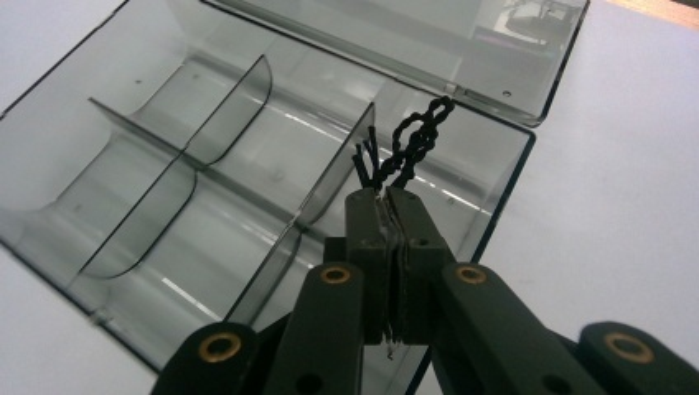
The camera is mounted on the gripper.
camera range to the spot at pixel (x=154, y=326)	15 cm
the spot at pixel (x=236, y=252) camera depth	15 cm
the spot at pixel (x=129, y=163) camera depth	18 cm
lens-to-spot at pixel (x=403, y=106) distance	17 cm
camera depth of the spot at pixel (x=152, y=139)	16 cm
